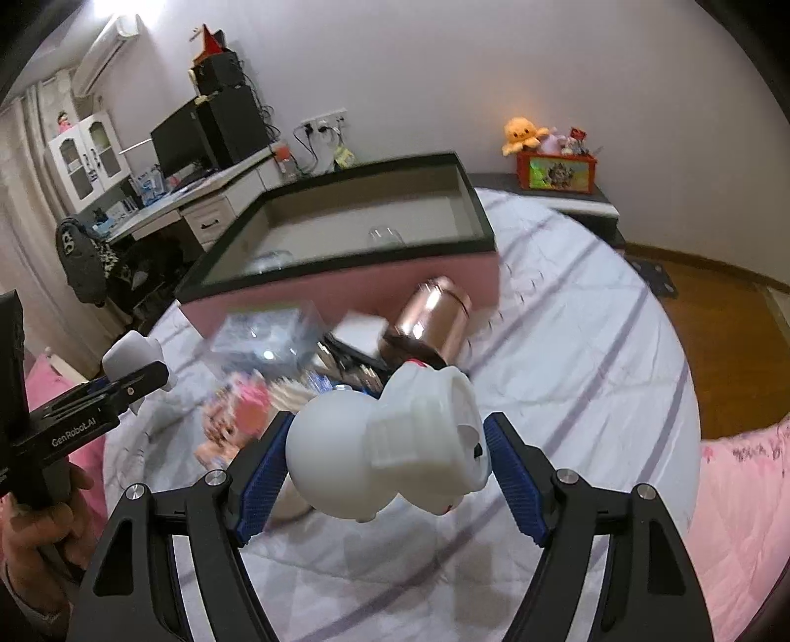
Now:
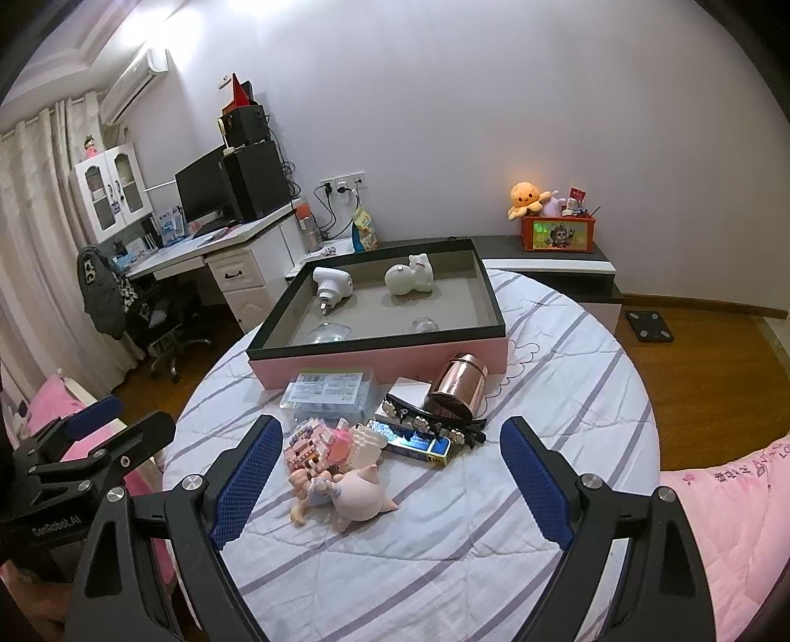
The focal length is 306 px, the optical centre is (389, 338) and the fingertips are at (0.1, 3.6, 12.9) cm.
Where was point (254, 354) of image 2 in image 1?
[183, 296]
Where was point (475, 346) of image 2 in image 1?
[453, 267]
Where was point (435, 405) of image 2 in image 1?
[393, 351]
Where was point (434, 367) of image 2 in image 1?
[397, 297]
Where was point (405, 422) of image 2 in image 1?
[349, 376]
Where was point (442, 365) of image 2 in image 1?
[406, 293]
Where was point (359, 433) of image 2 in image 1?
[279, 392]
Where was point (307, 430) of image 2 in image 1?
[226, 388]
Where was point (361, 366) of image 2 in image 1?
[300, 299]
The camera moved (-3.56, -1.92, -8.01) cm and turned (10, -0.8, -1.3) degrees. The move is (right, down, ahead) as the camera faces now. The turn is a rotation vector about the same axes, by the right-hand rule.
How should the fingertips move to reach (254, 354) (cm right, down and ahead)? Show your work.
Same point in image 1: (183, 296)
Lens distortion: too large to triangulate
Estimated depth ≈ 32.2 cm
Right of the camera ≈ -15.2 cm
Down from the camera ≈ 1.8 cm
From the fingertips = (right, down, depth) - fingertips = (-15.2, 1.8, 32.2) - (0.1, 3.6, 12.9) = (-15.3, -1.8, 19.3) cm
Would closing now pinch that exact spot? no
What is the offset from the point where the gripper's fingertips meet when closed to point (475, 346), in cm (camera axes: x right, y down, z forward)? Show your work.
Same point in image 1: (453, 267)
Lens distortion: too large to triangulate
Estimated depth ≈ 28.0 cm
Right of the camera ≈ 8.1 cm
Down from the camera ≈ 0.8 cm
From the fingertips = (right, down, depth) - fingertips = (8.1, 0.8, 28.0) - (0.1, 3.6, 12.9) = (8.0, -2.8, 15.1) cm
Would closing now pinch that exact spot? no
